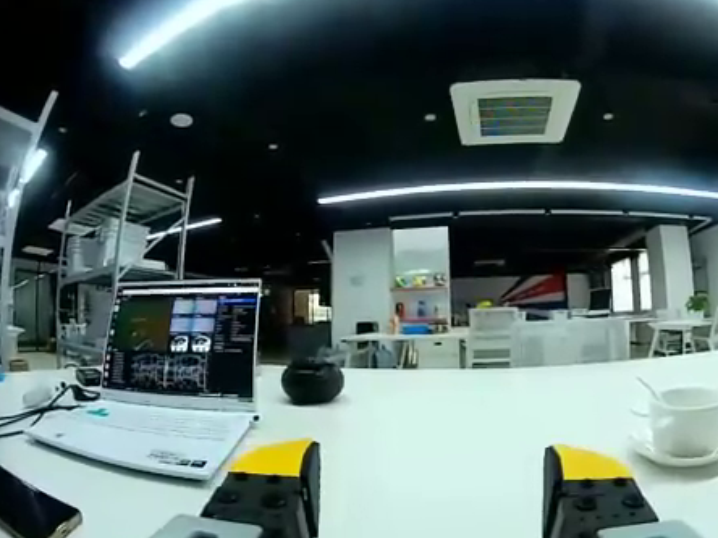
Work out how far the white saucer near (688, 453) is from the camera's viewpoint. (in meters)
0.18 meters
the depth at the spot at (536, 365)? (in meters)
1.01 meters
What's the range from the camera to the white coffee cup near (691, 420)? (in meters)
0.18 meters
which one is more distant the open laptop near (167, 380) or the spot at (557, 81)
the spot at (557, 81)
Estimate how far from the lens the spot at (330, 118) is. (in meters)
2.73 meters
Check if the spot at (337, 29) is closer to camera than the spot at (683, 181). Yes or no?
yes
